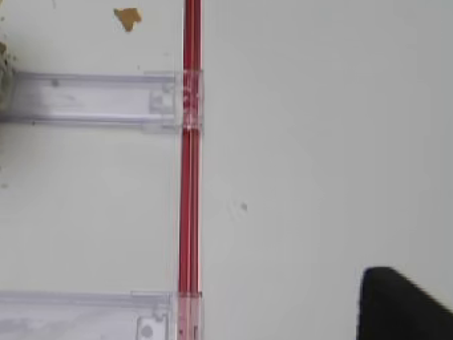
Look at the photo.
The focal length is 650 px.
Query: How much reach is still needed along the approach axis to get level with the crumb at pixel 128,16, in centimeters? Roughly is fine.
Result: 32 cm.
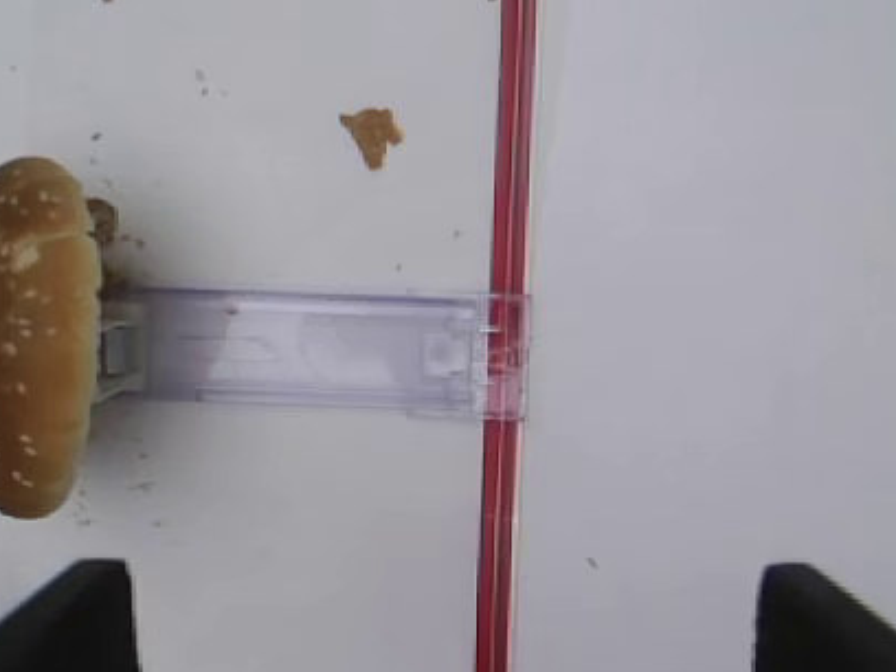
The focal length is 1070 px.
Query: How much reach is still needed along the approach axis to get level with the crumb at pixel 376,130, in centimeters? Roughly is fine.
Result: 22 cm.
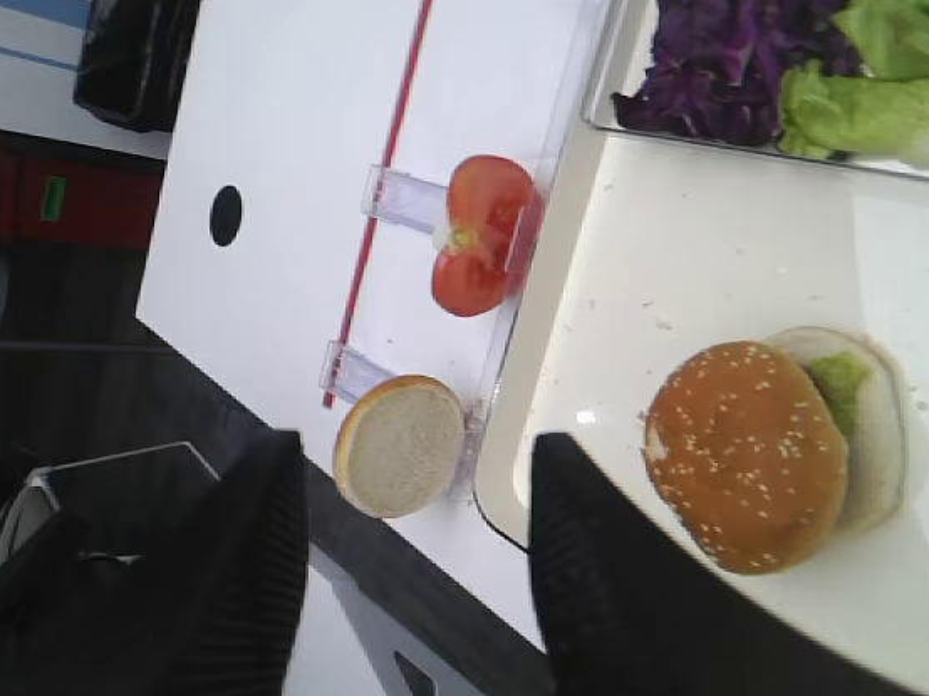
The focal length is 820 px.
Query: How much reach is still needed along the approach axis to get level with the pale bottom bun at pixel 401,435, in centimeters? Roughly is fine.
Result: 31 cm.
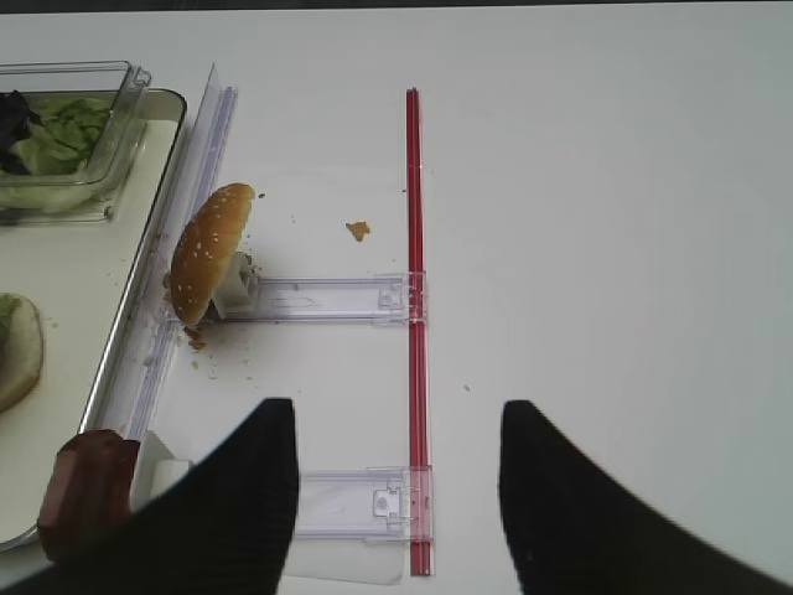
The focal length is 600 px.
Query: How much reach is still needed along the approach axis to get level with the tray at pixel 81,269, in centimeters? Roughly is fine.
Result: 30 cm.
